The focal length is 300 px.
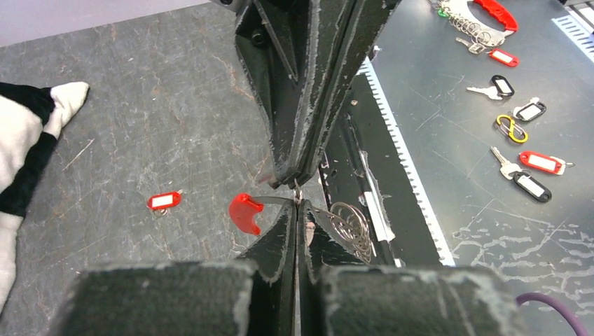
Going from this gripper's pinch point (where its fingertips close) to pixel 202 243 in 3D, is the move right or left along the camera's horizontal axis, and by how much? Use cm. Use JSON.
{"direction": "left", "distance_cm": 13.1}

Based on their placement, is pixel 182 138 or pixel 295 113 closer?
pixel 295 113

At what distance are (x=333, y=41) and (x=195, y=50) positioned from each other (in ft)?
1.929

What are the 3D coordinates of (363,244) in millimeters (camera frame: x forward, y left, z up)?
(380, -77, -95)

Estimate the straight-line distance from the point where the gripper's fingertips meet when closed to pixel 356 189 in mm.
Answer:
281

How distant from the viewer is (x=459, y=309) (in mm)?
31

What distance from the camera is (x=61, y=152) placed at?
51.2 cm

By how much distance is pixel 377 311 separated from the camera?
0.031m

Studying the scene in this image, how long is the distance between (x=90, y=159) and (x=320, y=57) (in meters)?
0.531

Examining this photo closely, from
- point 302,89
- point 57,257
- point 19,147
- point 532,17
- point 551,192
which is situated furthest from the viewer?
point 532,17

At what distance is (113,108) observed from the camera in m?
0.552

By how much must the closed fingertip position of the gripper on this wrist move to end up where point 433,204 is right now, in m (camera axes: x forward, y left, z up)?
(0.245, -0.175, -0.027)

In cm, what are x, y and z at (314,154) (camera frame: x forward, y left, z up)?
(11.7, -0.5, 0.6)

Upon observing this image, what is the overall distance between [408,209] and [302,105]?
0.323m

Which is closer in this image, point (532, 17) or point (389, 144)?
point (389, 144)

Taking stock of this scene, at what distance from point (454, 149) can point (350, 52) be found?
0.377 m

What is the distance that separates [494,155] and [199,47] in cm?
56.3

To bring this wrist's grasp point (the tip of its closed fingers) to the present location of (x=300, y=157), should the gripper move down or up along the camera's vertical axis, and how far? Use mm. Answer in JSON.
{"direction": "up", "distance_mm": 23}

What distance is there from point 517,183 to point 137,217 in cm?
52.4

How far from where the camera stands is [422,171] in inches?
16.52

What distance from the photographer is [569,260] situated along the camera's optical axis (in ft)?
1.126

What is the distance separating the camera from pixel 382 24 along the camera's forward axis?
116mm

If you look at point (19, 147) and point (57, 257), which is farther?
point (19, 147)

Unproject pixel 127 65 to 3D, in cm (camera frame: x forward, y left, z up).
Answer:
(61.2, 35.5, 21.1)

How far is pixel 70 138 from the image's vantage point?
0.528m

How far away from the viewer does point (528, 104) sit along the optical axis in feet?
1.478

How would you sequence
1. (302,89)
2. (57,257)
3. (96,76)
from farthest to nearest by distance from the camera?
(96,76)
(57,257)
(302,89)
